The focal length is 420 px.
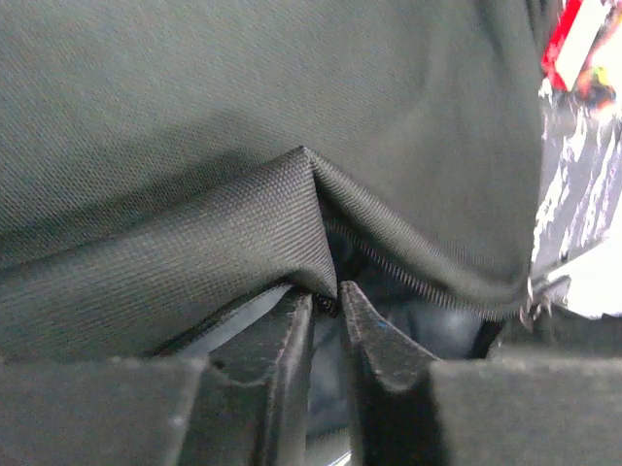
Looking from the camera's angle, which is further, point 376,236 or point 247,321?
point 376,236

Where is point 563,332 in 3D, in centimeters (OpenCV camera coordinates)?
(10.1, 4.0, 16.1)

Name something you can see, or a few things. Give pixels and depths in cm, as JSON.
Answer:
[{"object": "bag fabric", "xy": [220, 223], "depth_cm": 11.4}]

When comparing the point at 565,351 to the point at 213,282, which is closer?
the point at 213,282

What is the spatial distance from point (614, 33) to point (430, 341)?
13.91 inches

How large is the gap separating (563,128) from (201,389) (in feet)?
1.51

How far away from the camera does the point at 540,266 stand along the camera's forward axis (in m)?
0.48

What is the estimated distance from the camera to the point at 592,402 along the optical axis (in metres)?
0.03

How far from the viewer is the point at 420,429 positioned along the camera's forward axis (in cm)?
3.8

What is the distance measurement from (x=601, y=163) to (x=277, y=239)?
53.2 centimetres

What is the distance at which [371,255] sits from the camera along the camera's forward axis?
0.16 m

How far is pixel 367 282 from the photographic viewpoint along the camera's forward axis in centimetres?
17.3

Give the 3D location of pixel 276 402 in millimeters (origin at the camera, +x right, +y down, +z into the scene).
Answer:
(-5, 25, 61)

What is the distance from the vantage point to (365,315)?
104 mm

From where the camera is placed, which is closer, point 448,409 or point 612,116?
point 448,409

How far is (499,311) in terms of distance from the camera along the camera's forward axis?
17.7 centimetres

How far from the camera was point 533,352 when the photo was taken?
16.2cm

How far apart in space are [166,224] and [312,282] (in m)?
0.05
